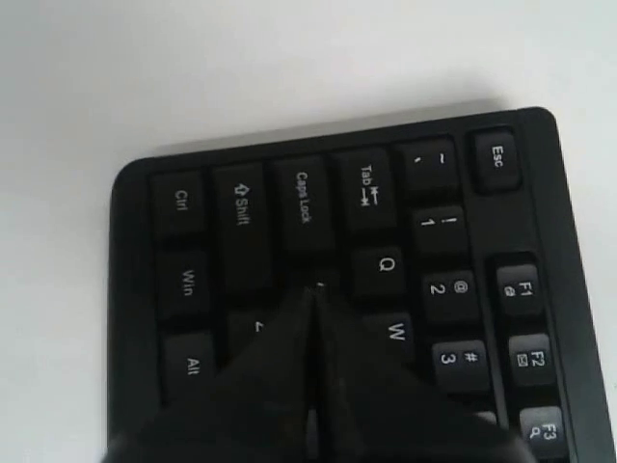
Relative to my fingers, the keyboard at pixel (438, 221) is on my right.
Measured along the approach axis, the fingertips are short of the keyboard at pixel (438, 221) by 1.0 inches.
The up/down offset of the keyboard at pixel (438, 221) from the tool axis, in the gripper's frame, is 0.9 inches up.
